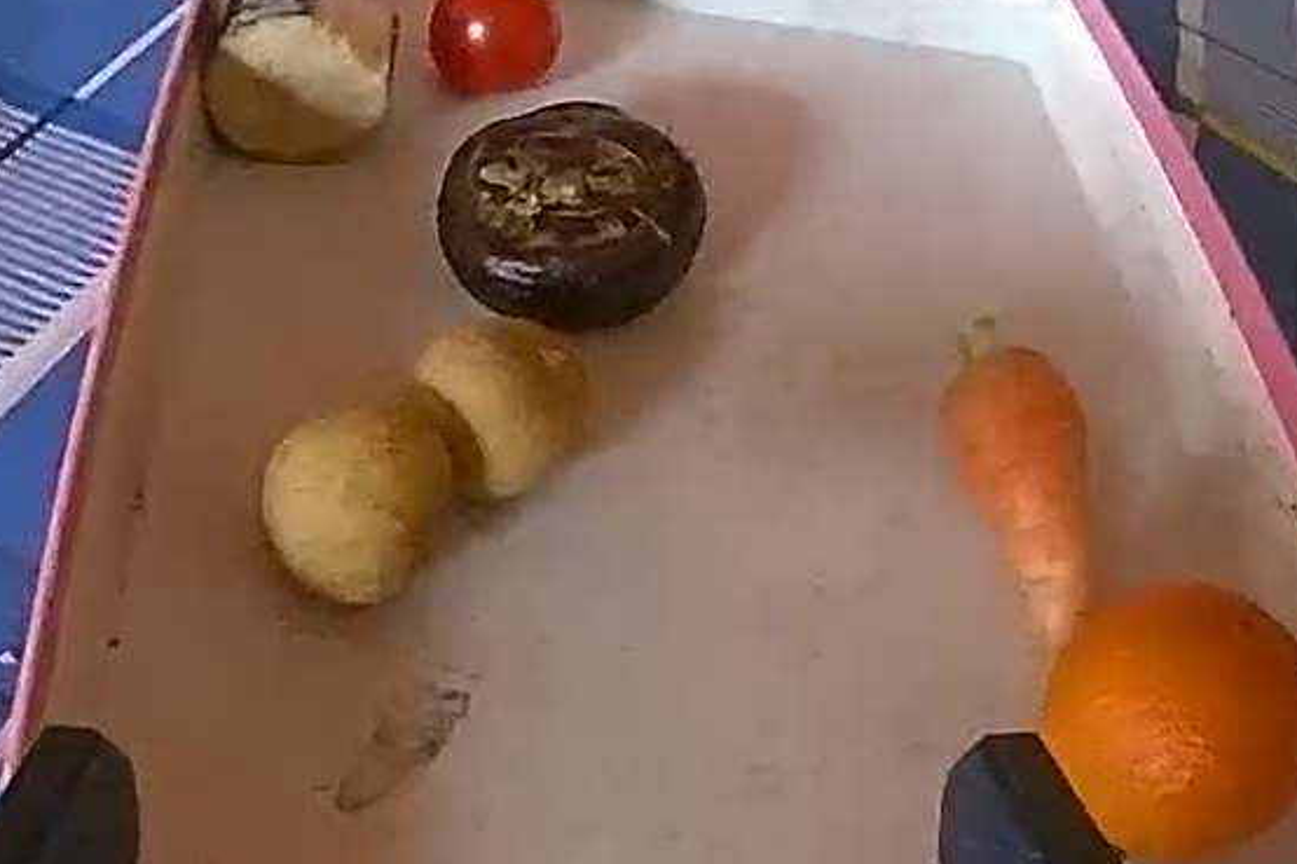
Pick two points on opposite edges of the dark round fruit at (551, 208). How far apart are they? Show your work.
True size ~ 4.2 cm
Edge pixels: (444, 179), (699, 248)
Size in pixels = sqrt((699 - 444)**2 + (248 - 179)**2) = 264 px
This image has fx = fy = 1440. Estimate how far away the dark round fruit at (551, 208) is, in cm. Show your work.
Depth = focal length * true size / size in pixels = 1440 * 4.2 / 264 = 22.9 cm
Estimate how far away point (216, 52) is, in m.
0.237
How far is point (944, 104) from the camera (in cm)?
29.9
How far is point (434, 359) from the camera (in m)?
0.200
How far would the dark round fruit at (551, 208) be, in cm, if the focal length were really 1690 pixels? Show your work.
Depth = focal length * true size / size in pixels = 1690 * 4.2 / 264 = 26.9 cm
